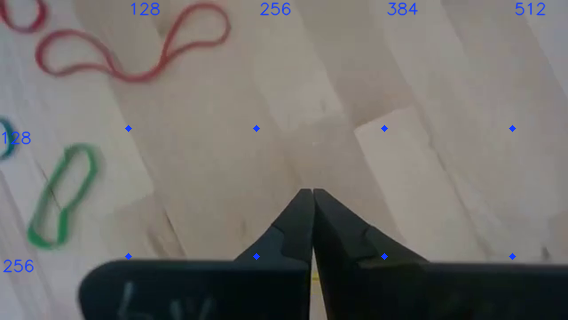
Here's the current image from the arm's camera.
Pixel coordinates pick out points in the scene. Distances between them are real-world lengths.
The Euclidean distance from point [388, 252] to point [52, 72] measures 244 millimetres.
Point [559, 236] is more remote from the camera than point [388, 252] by 131 millimetres.
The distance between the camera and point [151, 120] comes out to 199 millimetres.
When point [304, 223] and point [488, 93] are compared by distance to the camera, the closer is point [304, 223].
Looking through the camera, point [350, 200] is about 196 millimetres away.
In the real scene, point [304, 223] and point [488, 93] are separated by 192 millimetres, point to point.
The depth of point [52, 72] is 201 millimetres.
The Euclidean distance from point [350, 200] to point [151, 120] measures 147 millimetres.
